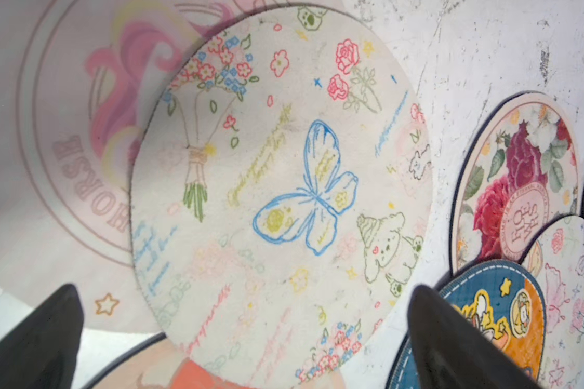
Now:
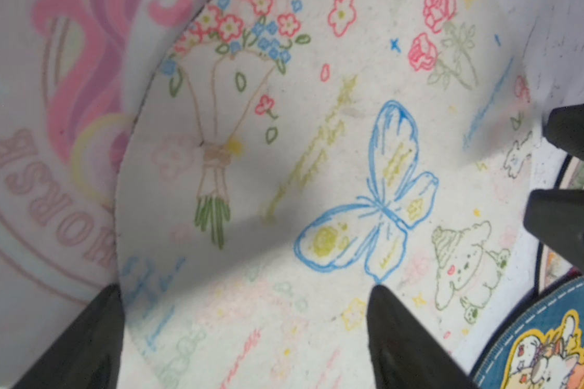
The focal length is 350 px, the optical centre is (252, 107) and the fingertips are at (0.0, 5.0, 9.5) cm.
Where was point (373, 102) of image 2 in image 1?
[305, 121]
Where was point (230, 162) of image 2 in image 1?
[207, 160]
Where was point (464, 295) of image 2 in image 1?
[388, 272]
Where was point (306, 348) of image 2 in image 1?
[264, 303]
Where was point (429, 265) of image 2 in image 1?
[357, 244]
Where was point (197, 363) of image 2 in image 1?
[184, 308]
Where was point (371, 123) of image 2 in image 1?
[304, 135]
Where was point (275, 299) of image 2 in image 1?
[240, 262]
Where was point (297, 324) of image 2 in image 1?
[257, 284]
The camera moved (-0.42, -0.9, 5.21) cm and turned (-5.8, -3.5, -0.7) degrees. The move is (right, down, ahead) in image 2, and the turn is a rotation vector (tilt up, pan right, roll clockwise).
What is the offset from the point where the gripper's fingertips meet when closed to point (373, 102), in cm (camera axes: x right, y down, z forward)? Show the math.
In image 1: (305, 121)
Lens distortion: small
Without the rotation = (305, 121) rotated by (5.8, 3.5, 0.7) degrees = (327, 86)
Shift in x = 327 - 373 = -46 px
Pixels from centre = 327 - 252 = 75 px
Depth = (focal length * move right - pixels from centre * move ahead) / shift = (350 * (-0.42) - 75 * 5.21) / (-46) = (-147 - 390.75) / (-46) = -537.75 / (-46) = 11.7 cm
Right of the camera = (x - centre x) * depth / focal length = (373 - 252) * 11.7 / 350 = 4.0 cm
Down from the camera = (y - centre y) * depth / focal length = (102 - 107) * 11.7 / 350 = -0.2 cm
Offset = (right, down, depth) - fingertips = (4.0, -0.2, 11.7) - (0.0, 5.0, 9.5) = (4.0, -5.2, 2.2) cm
If I closed now, would that point be between the fingertips? no
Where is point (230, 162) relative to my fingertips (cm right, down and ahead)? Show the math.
In image 1: (207, 160)
Lens distortion: small, but non-square pixels can throw off triangulation
Depth by eye ≈ 10.3 cm
Right of the camera = (x - centre x) * depth / focal length = (230 - 252) * 10.3 / 350 = -0.6 cm
Down from the camera = (y - centre y) * depth / focal length = (162 - 107) * 10.3 / 350 = 1.6 cm
Offset = (right, down, depth) - fingertips = (-0.6, 1.6, 10.3) - (0.0, 5.0, 9.5) = (-0.6, -3.4, 0.8) cm
If I closed now, would that point be between the fingertips? no
